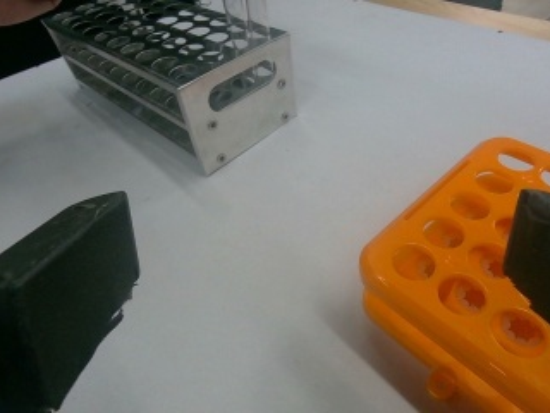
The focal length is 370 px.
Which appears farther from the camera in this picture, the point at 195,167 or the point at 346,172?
the point at 195,167

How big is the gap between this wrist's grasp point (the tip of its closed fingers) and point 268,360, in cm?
10.4

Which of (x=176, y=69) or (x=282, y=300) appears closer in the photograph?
(x=282, y=300)

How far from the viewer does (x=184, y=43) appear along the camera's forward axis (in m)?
0.286

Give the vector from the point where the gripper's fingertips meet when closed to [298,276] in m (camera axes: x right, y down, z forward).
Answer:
(-0.001, 0.034, 0.106)

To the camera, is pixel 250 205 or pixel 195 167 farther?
pixel 195 167

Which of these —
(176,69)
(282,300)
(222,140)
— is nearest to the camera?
(282,300)

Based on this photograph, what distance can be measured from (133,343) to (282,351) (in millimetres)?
82

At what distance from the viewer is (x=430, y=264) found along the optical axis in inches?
6.15

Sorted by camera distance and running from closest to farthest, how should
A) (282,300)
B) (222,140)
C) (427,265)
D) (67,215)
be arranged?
(67,215) < (427,265) < (282,300) < (222,140)

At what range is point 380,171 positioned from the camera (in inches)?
10.53

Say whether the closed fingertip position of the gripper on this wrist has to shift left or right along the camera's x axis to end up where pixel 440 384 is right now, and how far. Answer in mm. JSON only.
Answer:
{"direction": "right", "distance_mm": 55}

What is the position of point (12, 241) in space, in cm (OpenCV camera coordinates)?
(-18.5, 2.5, 27.2)

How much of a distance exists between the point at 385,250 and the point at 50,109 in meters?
0.388

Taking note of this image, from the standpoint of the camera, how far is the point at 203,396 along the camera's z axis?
18.0cm

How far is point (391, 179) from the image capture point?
261 millimetres

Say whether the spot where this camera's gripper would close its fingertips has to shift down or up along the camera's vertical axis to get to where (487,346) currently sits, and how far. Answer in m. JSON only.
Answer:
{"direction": "down", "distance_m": 0.043}

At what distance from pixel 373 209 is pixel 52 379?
0.210m

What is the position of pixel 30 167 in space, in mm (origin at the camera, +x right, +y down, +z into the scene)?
(-211, -34, 332)

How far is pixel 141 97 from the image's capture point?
30.1 centimetres

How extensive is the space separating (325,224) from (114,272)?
0.577 ft

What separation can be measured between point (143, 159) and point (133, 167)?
12mm

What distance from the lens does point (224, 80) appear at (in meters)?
0.260

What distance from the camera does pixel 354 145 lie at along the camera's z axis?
0.292m

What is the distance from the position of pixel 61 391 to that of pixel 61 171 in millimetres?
302

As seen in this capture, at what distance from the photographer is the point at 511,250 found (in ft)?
0.255

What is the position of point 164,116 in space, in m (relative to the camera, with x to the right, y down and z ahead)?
(-0.084, -0.069, 0.288)
